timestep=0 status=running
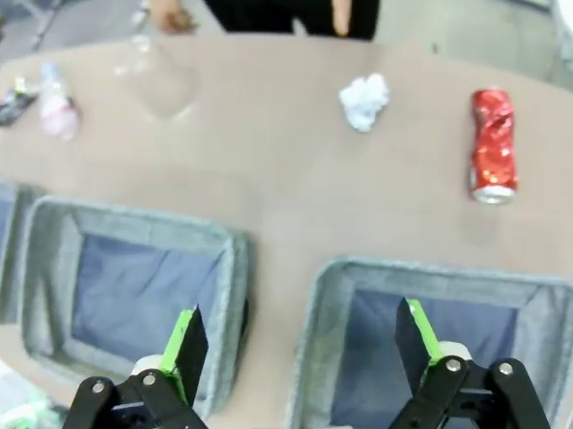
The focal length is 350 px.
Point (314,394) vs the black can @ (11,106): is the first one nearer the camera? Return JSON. {"result": true}
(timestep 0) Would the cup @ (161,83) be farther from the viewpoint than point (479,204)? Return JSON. {"result": true}
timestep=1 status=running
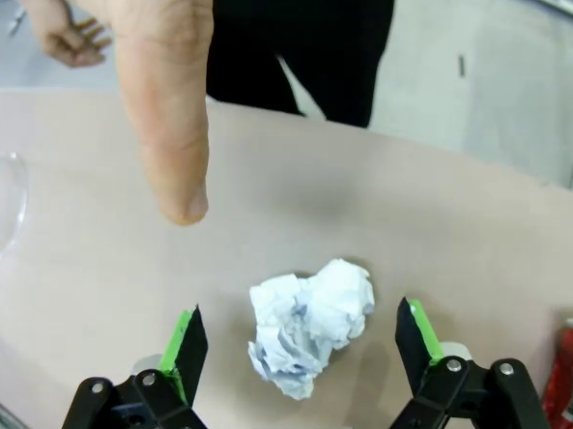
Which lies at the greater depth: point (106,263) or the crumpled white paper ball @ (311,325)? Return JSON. {"result": "point (106,263)"}
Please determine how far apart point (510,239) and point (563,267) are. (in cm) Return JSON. {"result_cm": 4.0}
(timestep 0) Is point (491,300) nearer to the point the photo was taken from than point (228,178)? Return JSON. {"result": true}
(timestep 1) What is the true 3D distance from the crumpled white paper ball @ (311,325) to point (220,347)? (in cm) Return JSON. {"result_cm": 5.7}
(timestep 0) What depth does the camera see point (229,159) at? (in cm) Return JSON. {"result_cm": 43.2}
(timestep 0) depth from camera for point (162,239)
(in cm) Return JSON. {"result_cm": 41.9}
